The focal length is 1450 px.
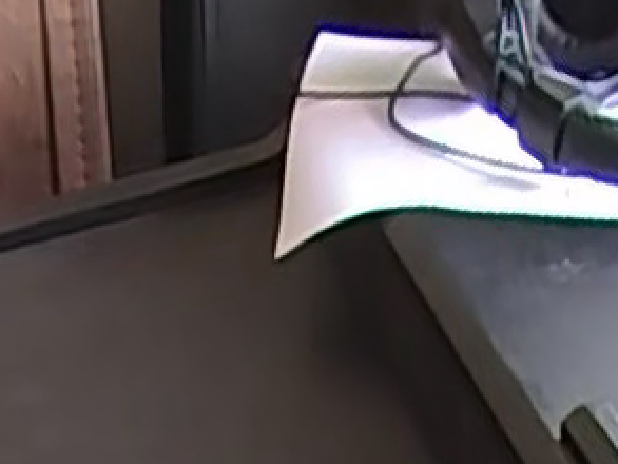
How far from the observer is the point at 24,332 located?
0.665m

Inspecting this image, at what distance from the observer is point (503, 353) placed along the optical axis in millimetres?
500

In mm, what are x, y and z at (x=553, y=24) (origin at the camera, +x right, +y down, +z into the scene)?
(122, -103, 719)

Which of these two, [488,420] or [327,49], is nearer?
[488,420]

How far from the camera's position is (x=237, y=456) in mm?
578

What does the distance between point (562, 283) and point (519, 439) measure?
0.308ft

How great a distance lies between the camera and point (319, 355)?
1.984 feet

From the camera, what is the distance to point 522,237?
0.585m

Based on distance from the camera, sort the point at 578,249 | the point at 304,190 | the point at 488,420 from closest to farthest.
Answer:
the point at 488,420
the point at 578,249
the point at 304,190

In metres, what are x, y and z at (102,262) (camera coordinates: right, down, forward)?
(-0.102, 0.015, 0.718)

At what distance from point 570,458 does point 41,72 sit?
2.407 ft

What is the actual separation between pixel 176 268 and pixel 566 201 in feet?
0.634

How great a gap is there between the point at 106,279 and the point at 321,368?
0.468 feet

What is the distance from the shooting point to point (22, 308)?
686mm

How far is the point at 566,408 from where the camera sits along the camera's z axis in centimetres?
46.0

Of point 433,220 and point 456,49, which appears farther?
point 456,49

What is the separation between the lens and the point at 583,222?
60.5cm

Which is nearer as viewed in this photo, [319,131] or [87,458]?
[87,458]

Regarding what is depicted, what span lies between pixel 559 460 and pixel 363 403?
131 mm

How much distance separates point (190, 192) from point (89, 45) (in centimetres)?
36.6

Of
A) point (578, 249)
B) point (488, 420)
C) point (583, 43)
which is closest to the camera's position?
point (488, 420)

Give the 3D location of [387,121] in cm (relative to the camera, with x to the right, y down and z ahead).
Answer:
(3.8, -5.4, 70.9)

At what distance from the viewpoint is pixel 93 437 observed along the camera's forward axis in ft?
1.992
